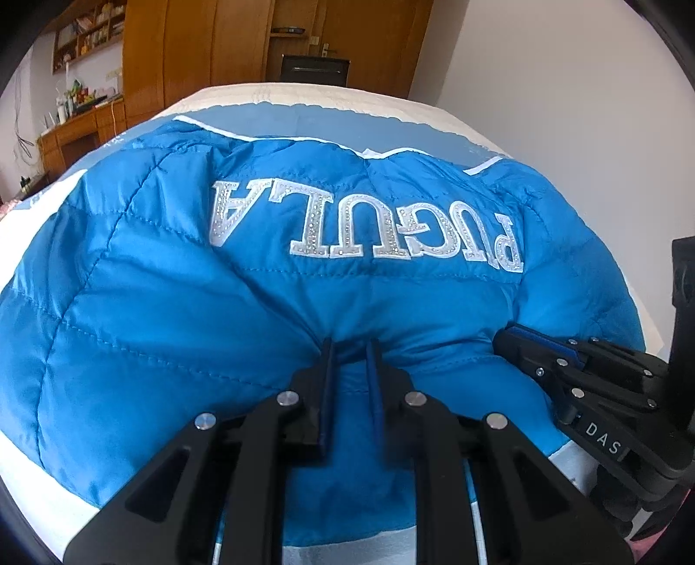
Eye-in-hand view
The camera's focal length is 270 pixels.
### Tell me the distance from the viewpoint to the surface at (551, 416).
roughly 10.0 cm

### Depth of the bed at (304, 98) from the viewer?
roughly 55.2 cm

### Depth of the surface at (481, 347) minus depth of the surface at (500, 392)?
roughly 2.7 cm

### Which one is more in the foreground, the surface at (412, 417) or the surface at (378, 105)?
the surface at (412, 417)

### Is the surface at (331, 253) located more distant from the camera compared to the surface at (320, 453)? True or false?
true

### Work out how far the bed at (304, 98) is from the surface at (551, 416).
roughly 74.2 cm

